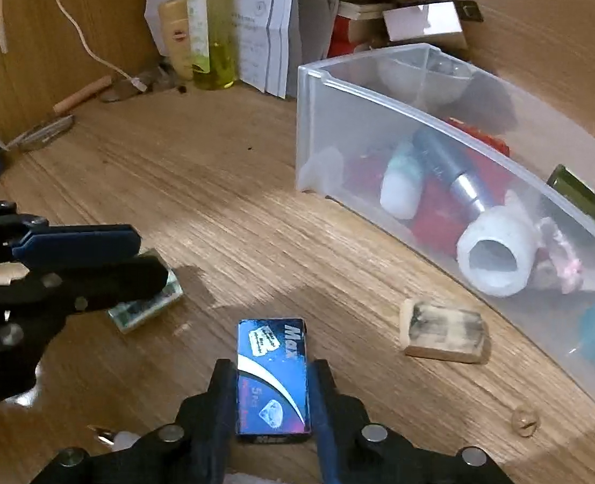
> Which has the larger distance to the camera, point 87,448 or point 175,196?
point 175,196
> Could you check if point 257,172 is closer to the camera than 9.7 centimetres? Yes or no?
no
> I need to know which is nearer the camera, point 532,442 or point 149,179.
point 532,442
> Where along the depth axis is point 386,417, counting from the camera?
11.3 centimetres
> Please give distance of point 257,172 from point 175,196.
5.5 centimetres
> depth from camera for point 547,240
10.8 centimetres
> Estimate, in the real 3D scene, the distance from point 87,448 to point 386,417.
12.1 centimetres
